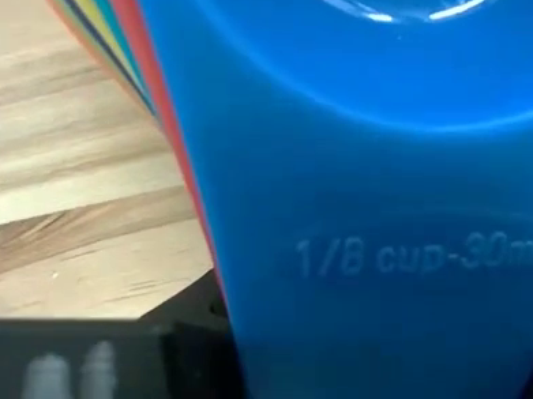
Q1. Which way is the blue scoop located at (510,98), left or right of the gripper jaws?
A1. right

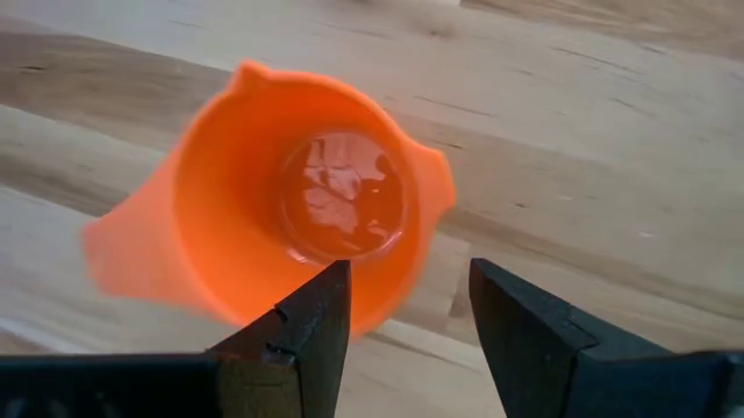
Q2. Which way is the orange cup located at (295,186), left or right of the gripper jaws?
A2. left

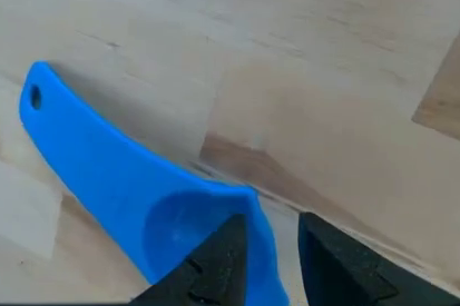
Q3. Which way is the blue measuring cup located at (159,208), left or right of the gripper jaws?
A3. left

